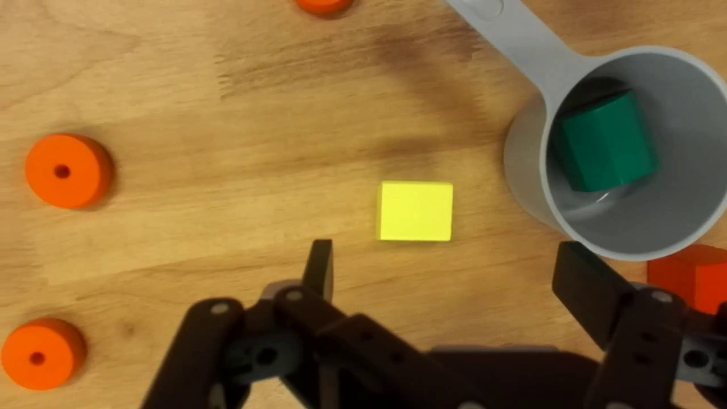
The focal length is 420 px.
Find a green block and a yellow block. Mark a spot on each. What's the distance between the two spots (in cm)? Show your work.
Green block: pixel (602, 141), depth ≈ 18.6 cm
Yellow block: pixel (415, 202), depth ≈ 19.5 cm
Difference in the image plane ≈ 8.6 cm
Depth difference = 19.5 - 18.6 = 0.9 cm
Total distance = √(difference in the image plane² + depth difference²) = √(8.6² + 0.9²) = 8.6 cm
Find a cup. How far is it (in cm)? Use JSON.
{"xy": [639, 220], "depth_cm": 19.9}
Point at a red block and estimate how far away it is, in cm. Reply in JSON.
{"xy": [688, 273], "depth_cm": 20.9}
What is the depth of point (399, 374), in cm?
7.9
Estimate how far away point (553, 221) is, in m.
0.176
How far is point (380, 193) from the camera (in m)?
0.198
